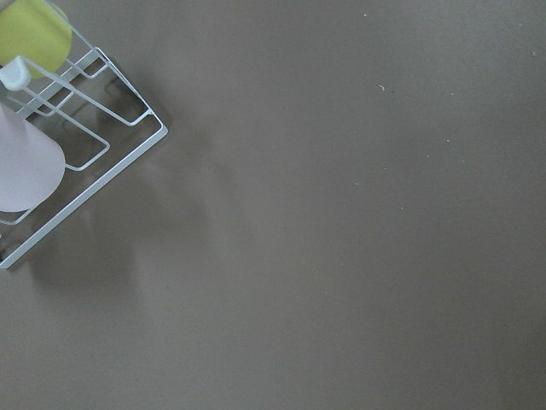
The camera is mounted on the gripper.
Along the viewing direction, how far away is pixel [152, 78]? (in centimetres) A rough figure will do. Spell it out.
forty-four centimetres
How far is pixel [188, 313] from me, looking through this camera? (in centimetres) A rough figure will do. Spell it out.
thirty-nine centimetres
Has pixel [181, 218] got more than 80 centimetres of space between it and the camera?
no
